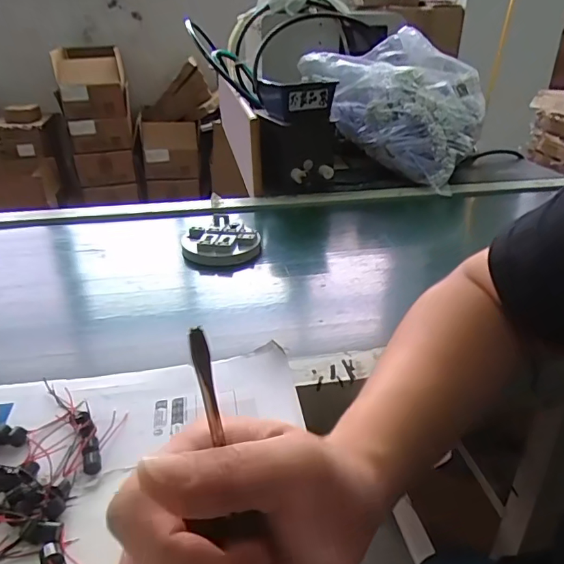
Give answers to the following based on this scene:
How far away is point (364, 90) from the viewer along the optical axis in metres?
0.983

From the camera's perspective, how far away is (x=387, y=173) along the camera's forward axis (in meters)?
0.904

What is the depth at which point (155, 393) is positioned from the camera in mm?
403

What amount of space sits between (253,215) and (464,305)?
50.4 cm

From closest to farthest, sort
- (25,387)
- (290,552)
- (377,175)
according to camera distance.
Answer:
(290,552) → (25,387) → (377,175)

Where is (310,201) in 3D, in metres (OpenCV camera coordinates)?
(0.047, -0.135, 0.830)

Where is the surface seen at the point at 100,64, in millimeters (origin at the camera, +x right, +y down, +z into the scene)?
(-800, -957, 2182)

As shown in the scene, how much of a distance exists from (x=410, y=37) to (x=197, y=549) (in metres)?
1.068

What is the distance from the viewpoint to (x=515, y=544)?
593mm

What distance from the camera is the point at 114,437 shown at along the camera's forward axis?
0.356 metres

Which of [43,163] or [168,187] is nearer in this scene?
[43,163]

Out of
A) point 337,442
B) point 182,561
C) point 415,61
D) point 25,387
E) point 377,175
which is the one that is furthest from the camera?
point 415,61

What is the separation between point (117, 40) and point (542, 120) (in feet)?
6.697

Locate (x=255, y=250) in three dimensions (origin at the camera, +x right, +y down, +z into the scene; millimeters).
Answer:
(-34, -41, 645)

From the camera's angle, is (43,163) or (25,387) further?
(43,163)

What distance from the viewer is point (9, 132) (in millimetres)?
2244

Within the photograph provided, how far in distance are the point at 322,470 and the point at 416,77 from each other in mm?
909

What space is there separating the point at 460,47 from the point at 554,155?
143.8 centimetres

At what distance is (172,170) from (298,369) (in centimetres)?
220.3

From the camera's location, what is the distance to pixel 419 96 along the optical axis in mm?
902

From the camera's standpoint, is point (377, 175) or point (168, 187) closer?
point (377, 175)

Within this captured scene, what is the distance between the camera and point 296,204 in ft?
2.691

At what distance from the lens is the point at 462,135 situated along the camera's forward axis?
894mm
